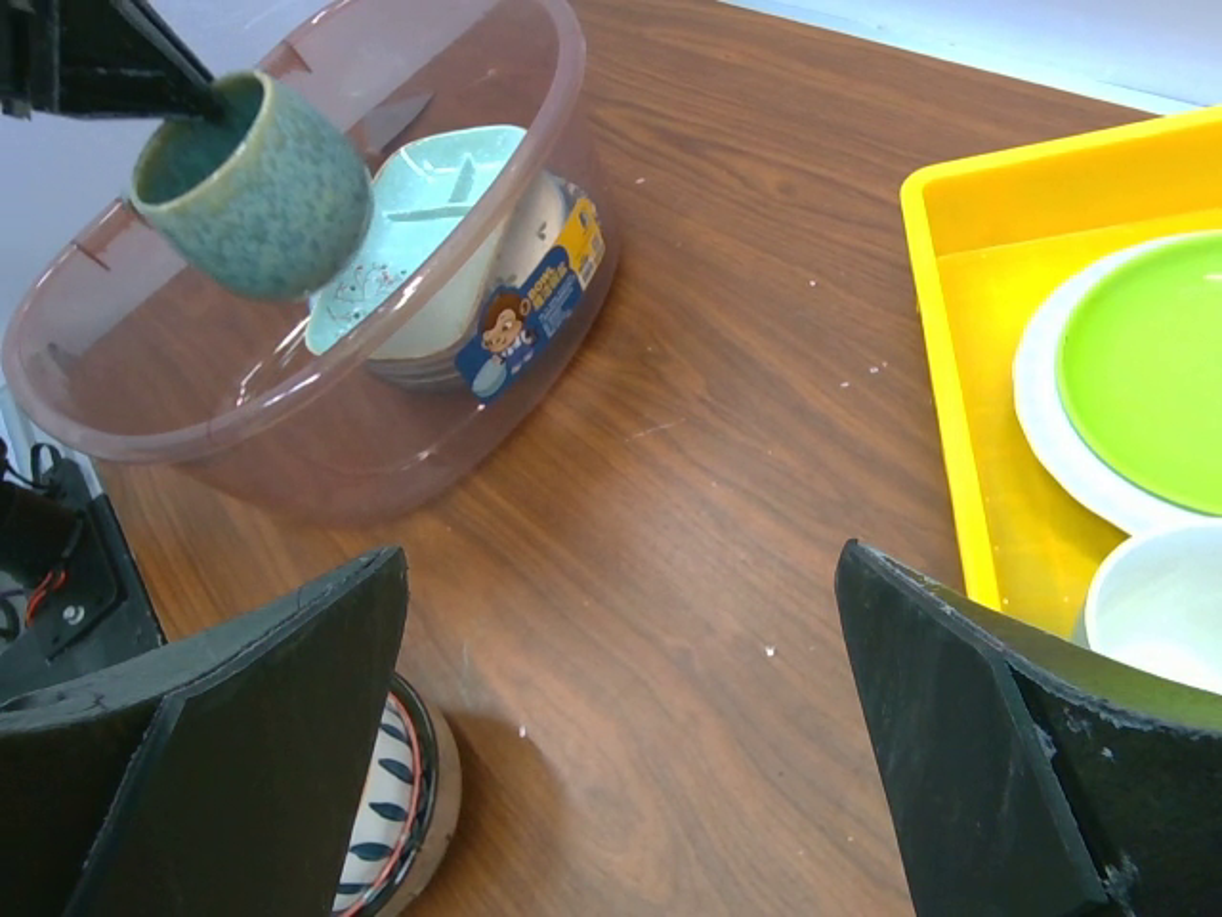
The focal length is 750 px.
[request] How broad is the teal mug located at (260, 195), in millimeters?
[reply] Close to 111 millimeters.
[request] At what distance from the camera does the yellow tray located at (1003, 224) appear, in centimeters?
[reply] About 43.8 centimeters from the camera.
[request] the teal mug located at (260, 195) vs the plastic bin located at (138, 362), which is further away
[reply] The plastic bin is further.
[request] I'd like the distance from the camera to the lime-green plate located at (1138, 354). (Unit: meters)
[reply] It's roughly 0.356 meters from the lens.
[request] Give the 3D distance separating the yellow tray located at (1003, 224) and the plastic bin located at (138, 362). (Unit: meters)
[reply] Around 0.590 meters, point to point.
